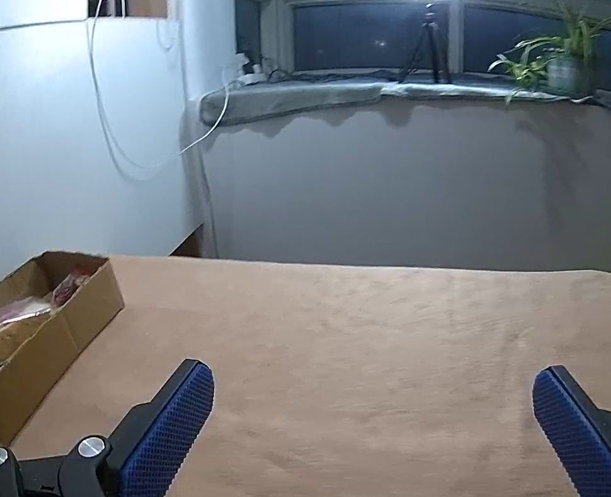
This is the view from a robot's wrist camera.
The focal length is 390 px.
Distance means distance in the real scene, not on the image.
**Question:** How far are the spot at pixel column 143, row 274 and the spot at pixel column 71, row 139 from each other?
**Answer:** 265 mm

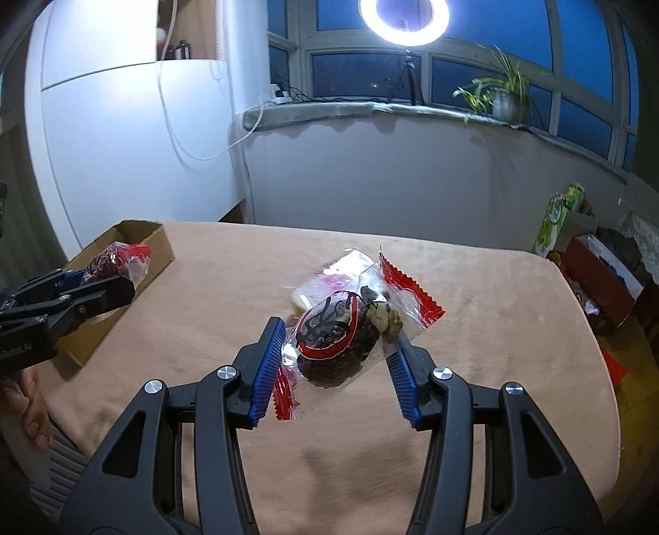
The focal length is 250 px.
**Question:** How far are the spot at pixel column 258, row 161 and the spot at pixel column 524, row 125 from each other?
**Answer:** 870 mm

